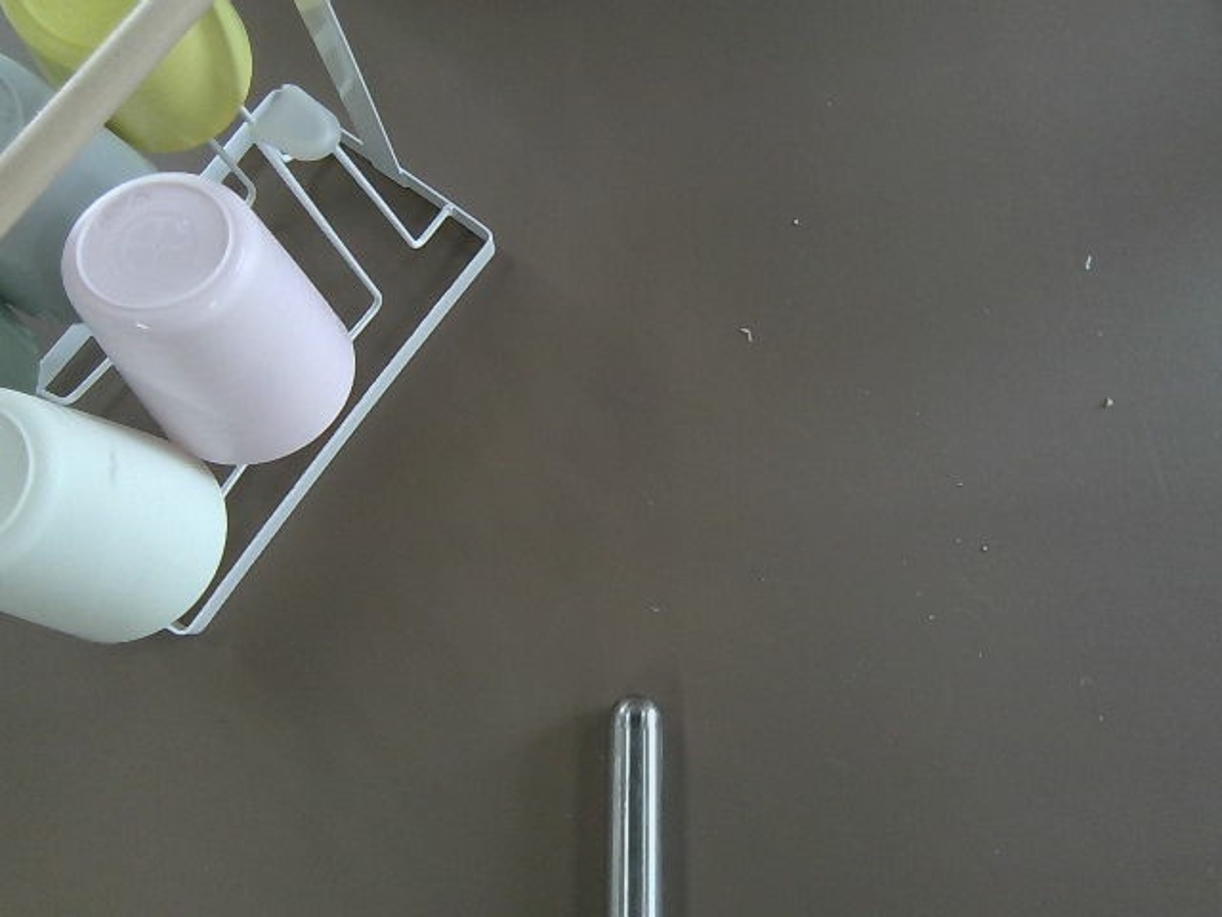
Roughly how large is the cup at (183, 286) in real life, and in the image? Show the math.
Real size ≈ 10.0 cm
Opposite edges: (111, 193), (305, 443)
Size in the image = sqrt((305 - 111)^2 + (443 - 193)^2) = 316 px
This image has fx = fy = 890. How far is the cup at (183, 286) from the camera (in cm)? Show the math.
Distance = focal length * real size / size in the image = 890 * 10.0 / 316 = 28.2 cm
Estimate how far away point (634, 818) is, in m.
0.373
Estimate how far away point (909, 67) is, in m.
0.459
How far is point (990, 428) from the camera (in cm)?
42.6
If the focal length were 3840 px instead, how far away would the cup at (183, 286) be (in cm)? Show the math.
Distance = focal length * real size / size in the image = 3840 * 10.0 / 316 = 121.5 cm
